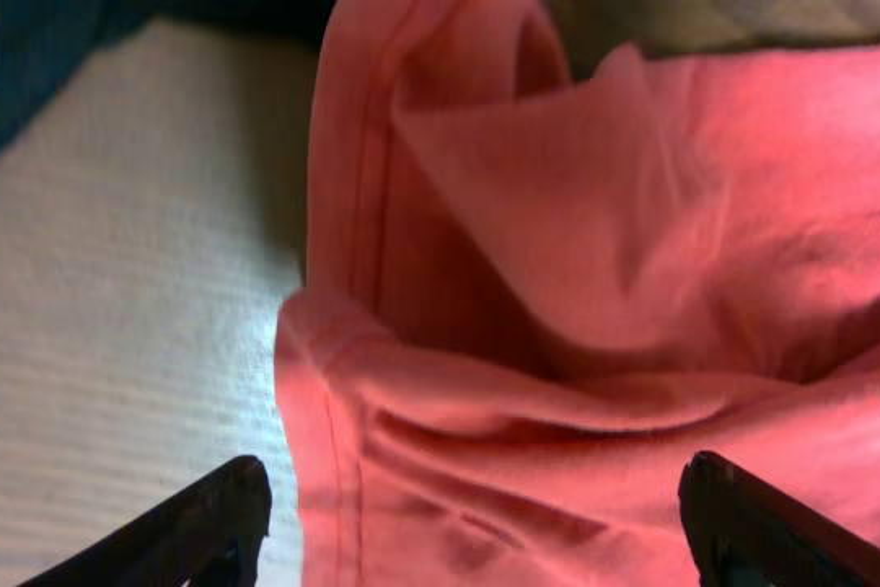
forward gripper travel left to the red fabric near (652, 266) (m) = 0.06
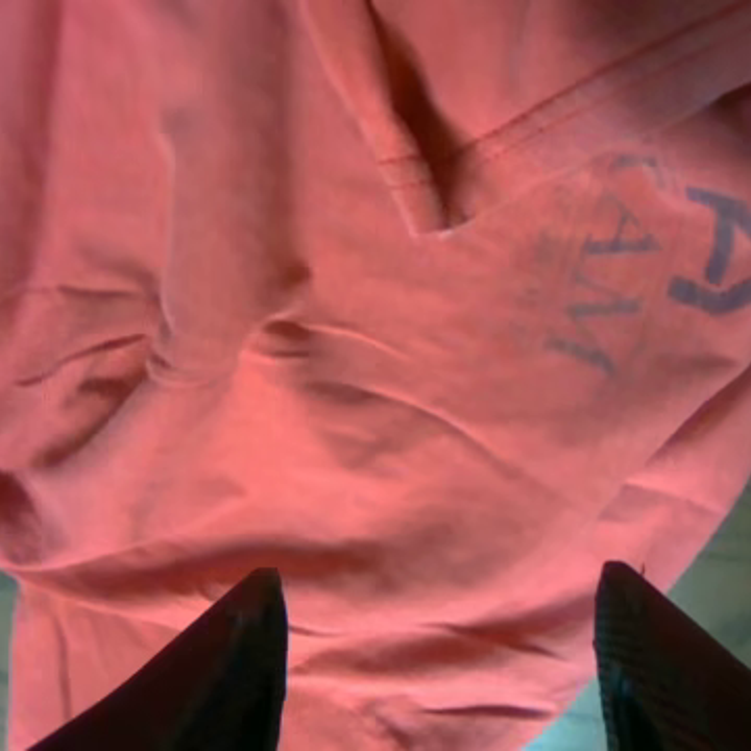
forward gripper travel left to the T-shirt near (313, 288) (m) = 0.14
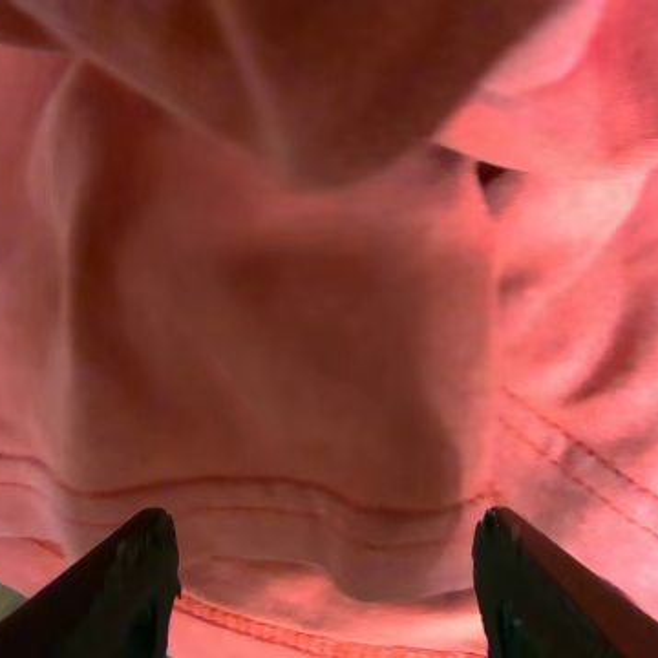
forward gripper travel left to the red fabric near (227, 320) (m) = 0.03
